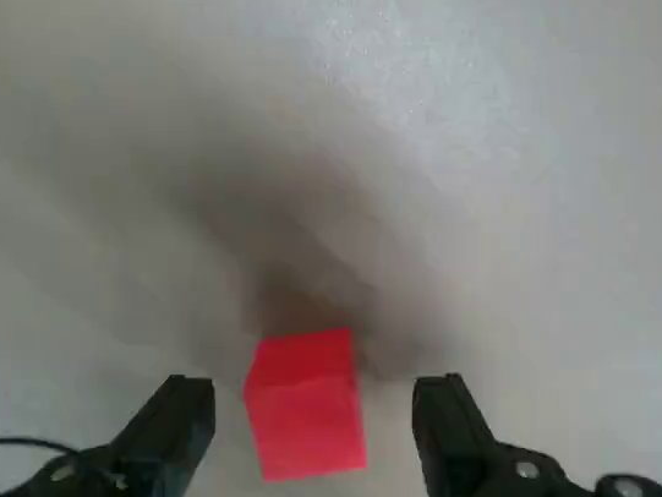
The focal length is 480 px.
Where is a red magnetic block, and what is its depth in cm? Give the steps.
Pixel: (301, 398)
Edge pixels: (293, 335), (311, 475)
Apparent size = √((311 - 293)² + (475 - 335)²) = 141 px
Actual size ≈ 4.6 cm
Distance from the camera = focal length · actual size / apparent size = 480 · 4.6 / 141 = 15.7 cm
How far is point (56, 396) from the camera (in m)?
0.179
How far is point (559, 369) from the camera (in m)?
0.183
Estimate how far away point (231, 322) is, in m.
0.174
